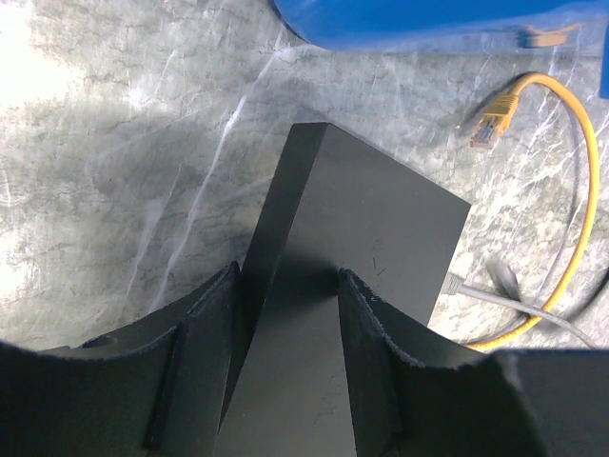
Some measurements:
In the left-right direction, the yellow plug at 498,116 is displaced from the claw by four inches right.
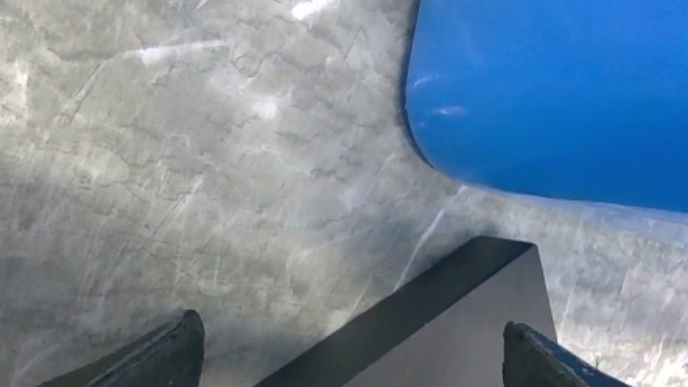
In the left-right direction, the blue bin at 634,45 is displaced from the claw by two inches right.
